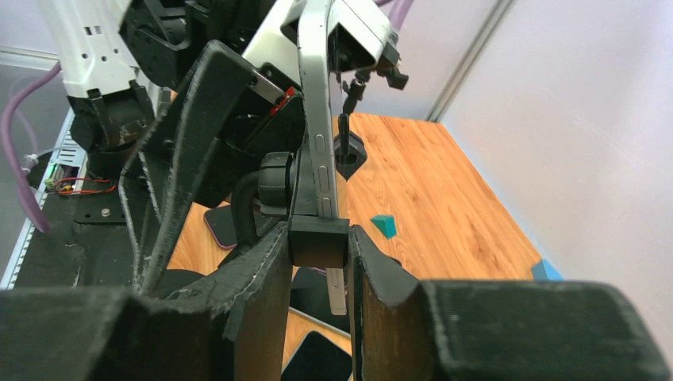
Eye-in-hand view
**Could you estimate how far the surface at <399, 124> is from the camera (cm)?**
The camera is 89.9 centimeters from the surface at <399, 124>.

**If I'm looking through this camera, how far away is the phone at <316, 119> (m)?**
0.113 meters or so.

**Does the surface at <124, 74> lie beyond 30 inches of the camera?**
No.

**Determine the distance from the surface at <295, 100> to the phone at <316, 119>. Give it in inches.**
Straight line: 3.1 inches.

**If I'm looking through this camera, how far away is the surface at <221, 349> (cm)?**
Around 6.1 centimeters.

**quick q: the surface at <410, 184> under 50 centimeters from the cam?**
No.

